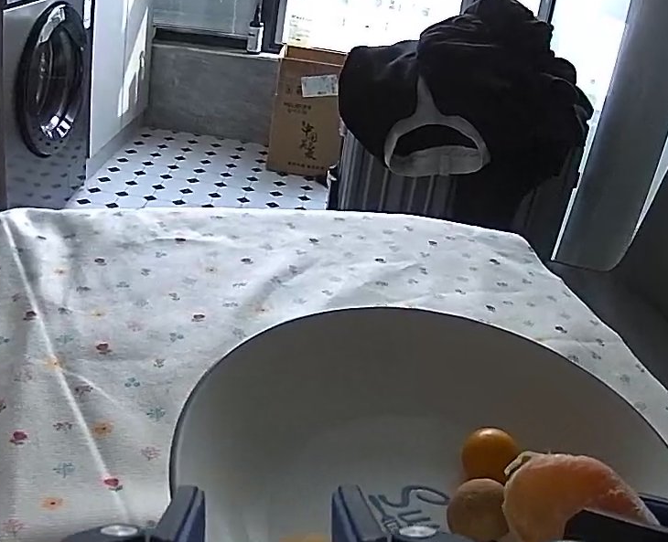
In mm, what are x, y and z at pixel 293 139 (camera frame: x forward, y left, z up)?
(2441, 143, 479)

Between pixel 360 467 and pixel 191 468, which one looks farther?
pixel 360 467

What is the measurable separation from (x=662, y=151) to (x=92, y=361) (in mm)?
1142

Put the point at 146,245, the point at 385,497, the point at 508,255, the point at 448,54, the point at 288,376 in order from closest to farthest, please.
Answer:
the point at 385,497 → the point at 288,376 → the point at 146,245 → the point at 508,255 → the point at 448,54

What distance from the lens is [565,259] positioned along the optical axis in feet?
4.38

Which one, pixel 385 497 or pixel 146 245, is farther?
pixel 146 245

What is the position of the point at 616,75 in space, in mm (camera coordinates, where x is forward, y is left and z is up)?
(1161, -529, 372)

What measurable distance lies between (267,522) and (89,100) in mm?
2015

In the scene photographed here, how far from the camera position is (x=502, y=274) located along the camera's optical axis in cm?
46.1

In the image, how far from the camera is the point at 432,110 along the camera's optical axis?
3.756 ft

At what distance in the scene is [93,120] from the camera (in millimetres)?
2101

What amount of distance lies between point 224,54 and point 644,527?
2641mm

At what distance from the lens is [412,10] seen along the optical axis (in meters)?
2.63

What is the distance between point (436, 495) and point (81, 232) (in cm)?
27.3

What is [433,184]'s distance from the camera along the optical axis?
3.947 feet

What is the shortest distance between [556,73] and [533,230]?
1.029 feet

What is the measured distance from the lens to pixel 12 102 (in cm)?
149.8

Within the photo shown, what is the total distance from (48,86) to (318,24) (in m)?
1.33

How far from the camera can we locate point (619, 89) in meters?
1.16

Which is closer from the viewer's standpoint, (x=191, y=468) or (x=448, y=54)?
(x=191, y=468)

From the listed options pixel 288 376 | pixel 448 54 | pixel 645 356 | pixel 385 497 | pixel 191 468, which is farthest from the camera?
pixel 448 54

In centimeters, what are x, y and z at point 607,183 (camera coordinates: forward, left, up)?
(122.5, -52.2, 17.5)

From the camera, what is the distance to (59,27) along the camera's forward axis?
5.401 feet
